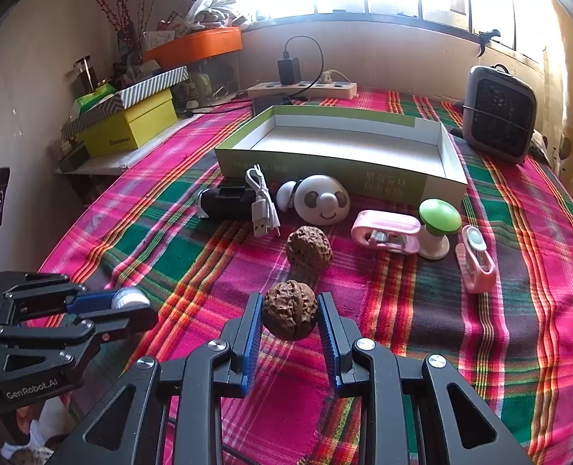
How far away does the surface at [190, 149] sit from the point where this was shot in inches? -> 13.3
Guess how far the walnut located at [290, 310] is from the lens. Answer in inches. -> 4.1
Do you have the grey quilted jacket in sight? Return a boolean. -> false
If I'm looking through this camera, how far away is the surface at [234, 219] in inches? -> 8.0
